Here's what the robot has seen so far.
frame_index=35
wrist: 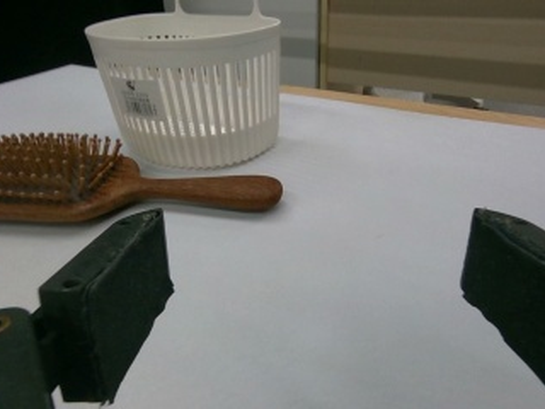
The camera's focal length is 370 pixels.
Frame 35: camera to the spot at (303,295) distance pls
0.188 meters

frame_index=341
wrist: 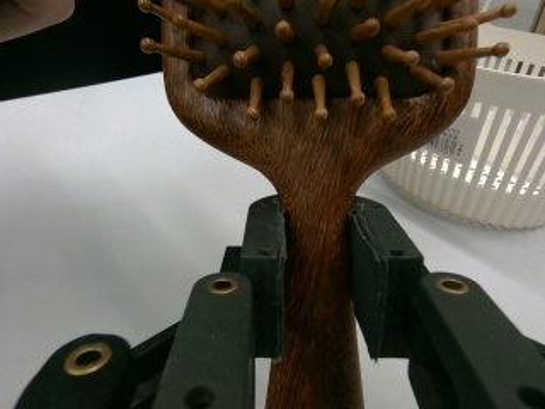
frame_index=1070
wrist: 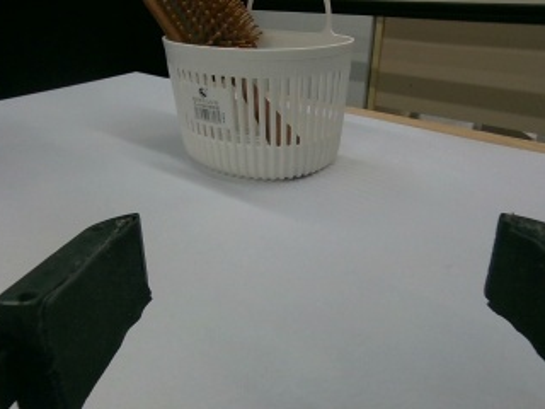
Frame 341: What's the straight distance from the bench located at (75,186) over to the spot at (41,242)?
0.064 meters

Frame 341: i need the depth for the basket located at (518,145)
0.204 meters

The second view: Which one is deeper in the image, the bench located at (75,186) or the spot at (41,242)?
The bench located at (75,186)

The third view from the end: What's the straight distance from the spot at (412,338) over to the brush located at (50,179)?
0.237 meters

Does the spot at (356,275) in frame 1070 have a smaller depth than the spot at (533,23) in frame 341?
Yes

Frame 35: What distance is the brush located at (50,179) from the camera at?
0.246 meters

